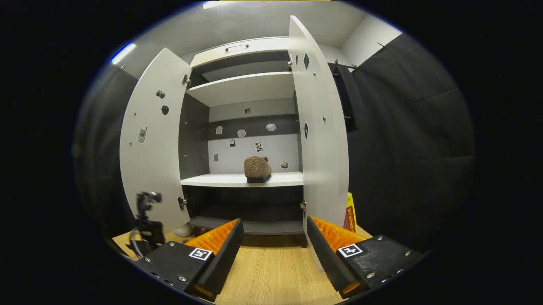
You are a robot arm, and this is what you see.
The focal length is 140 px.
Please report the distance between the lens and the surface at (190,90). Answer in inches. 18.0
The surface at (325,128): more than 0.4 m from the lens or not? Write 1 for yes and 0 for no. 0
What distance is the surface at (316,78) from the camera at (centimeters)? 18.4
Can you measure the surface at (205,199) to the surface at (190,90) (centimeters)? 62.9
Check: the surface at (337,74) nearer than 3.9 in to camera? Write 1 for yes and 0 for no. 0
